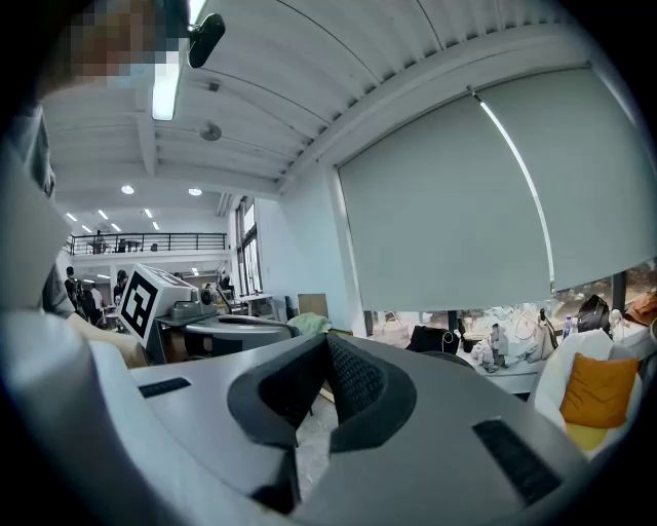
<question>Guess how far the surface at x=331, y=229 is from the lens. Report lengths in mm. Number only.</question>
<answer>1679</answer>
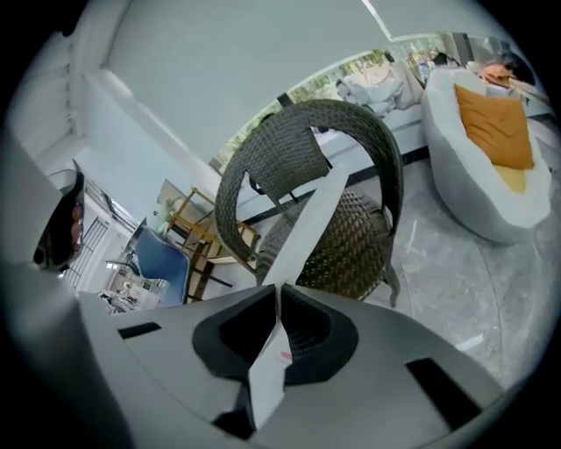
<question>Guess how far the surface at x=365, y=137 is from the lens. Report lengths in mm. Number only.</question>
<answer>238</answer>
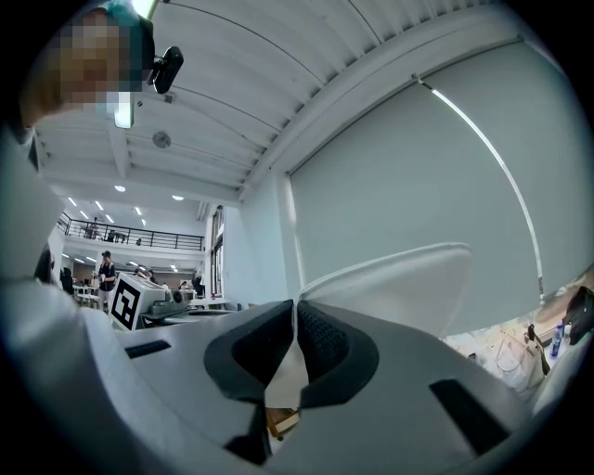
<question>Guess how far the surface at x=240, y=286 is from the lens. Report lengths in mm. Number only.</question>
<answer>2022</answer>
